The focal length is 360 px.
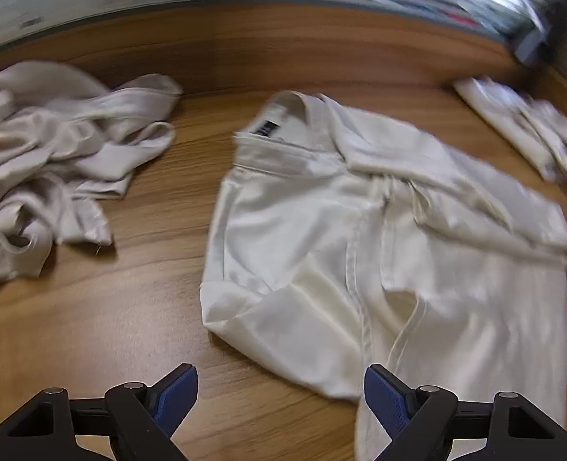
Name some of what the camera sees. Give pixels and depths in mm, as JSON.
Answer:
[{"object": "wooden desk", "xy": [118, 313], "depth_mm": 260}, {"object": "cream satin shirt", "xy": [384, 245], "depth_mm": 321}]

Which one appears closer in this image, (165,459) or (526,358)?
(165,459)

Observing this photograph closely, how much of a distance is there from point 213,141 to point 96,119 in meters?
0.141

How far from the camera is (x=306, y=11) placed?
431 millimetres

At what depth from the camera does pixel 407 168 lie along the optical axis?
1.278 ft

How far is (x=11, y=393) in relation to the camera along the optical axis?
0.201 m

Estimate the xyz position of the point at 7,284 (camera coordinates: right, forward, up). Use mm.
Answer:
(-251, 257, -40)

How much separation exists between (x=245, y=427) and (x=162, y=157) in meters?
0.290

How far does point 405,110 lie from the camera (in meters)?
0.523

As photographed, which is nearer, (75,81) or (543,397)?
(543,397)

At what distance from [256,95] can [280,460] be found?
0.440 m

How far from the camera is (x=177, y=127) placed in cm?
41.8

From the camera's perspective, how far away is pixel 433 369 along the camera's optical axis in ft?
0.807

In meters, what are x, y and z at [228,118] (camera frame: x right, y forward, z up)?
(-0.069, 0.440, 0.143)

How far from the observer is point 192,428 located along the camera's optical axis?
0.705 feet

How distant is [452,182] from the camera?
1.264 feet

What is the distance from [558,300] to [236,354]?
35.0 cm

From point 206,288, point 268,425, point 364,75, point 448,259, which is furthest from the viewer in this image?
point 364,75
